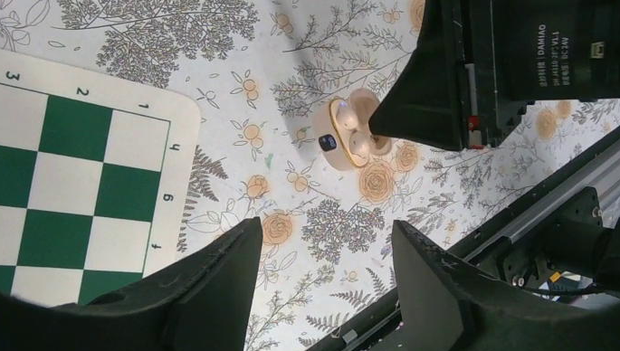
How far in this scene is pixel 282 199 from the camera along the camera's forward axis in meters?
0.329

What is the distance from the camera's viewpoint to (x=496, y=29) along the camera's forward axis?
0.185 m

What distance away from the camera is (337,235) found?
353mm

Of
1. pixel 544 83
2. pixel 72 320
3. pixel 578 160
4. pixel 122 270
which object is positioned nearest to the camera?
pixel 72 320

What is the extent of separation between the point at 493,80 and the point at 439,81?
0.137ft

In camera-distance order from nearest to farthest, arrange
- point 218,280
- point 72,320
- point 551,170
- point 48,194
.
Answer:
point 72,320, point 218,280, point 48,194, point 551,170

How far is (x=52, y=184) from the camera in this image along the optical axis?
260 millimetres

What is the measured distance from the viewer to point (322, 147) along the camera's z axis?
0.949 feet

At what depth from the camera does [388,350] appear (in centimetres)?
38.8

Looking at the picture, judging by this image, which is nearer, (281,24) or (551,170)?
(281,24)

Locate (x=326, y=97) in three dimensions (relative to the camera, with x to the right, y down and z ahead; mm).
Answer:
(15, -68, 339)

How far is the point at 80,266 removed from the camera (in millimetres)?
270

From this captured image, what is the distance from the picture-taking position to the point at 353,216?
0.359m

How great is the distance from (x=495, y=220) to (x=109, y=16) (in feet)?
1.407

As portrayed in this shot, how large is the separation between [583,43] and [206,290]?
0.603ft

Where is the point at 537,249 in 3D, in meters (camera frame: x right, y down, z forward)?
(0.279, 0.091, 0.461)

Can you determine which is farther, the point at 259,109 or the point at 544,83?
the point at 259,109

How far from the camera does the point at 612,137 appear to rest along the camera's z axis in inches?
21.68

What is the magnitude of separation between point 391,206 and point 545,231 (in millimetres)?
234

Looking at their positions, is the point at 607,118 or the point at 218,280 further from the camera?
the point at 607,118

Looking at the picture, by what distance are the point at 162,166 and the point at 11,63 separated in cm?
10.6

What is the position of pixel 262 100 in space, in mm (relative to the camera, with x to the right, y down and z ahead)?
(-38, -60, 316)

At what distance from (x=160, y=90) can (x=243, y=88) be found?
6.0 centimetres
